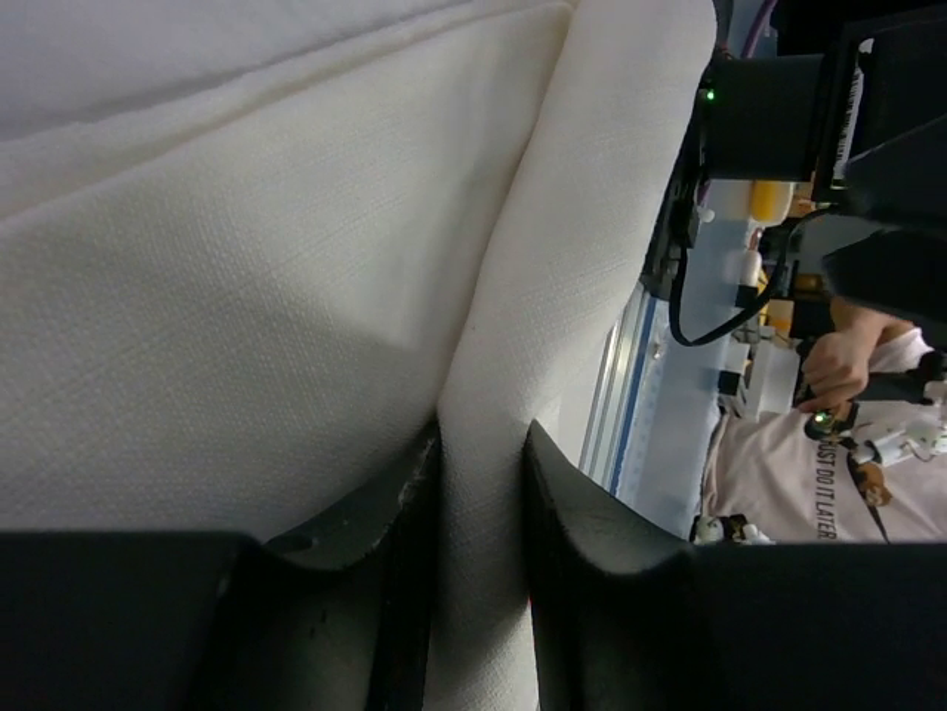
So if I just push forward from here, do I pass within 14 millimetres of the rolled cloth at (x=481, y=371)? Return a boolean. false
